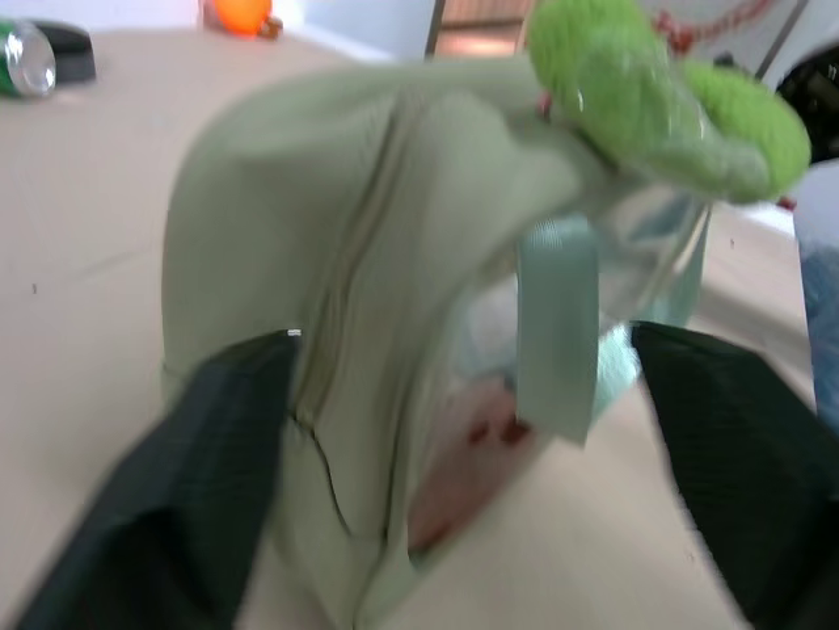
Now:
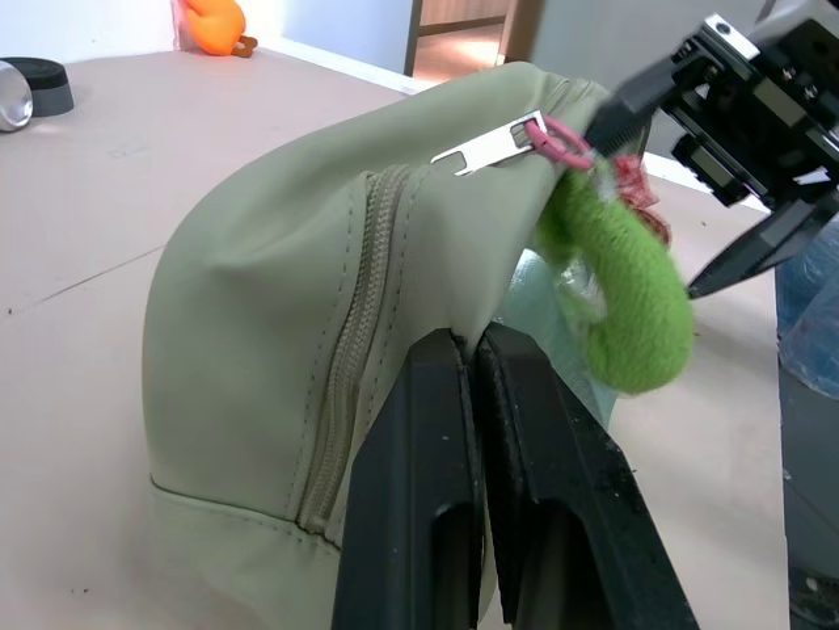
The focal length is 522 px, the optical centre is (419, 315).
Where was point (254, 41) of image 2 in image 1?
[280, 22]
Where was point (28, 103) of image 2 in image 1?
[51, 69]
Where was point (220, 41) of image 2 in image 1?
[245, 19]
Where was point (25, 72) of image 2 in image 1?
[51, 38]
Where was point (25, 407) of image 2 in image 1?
[46, 383]
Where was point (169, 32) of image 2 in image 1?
[194, 7]
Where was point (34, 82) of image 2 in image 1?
[59, 48]
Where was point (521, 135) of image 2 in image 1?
moved
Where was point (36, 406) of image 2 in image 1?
[57, 382]
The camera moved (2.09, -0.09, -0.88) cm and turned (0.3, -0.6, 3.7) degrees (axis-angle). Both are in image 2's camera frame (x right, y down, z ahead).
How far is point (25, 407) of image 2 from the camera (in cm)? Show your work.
Match in image 1: (46, 383)
Lens distortion: small
Corrected for the turn = (46, 383) rotated by (-0.3, 0.6, -3.7) degrees = (59, 409)
Disparity in x = 59 - 25 = 34 px
Pixels from centre = 59 - 419 = -360 px
Depth = (focal length · move right - pixels from centre · move ahead) / disparity = (522 · 2.09 - (-360) · (-0.88)) / 34 = (1090.98 - 316.8) / 34 = 774.18 / 34 = 22.8 cm
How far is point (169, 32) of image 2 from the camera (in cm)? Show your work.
Match in image 1: (194, 7)
Lens distortion: small
Corrected for the turn = (194, 7) rotated by (-0.3, 0.6, -3.7) degrees = (182, 27)
Disparity in x = 182 - 169 = 13 px
Pixels from centre = 182 - 419 = -237 px
Depth = (focal length · move right - pixels from centre · move ahead) / disparity = (522 · 2.09 - (-237) · (-0.88)) / 13 = (1090.98 - 208.56) / 13 = 882.42 / 13 = 67.9 cm
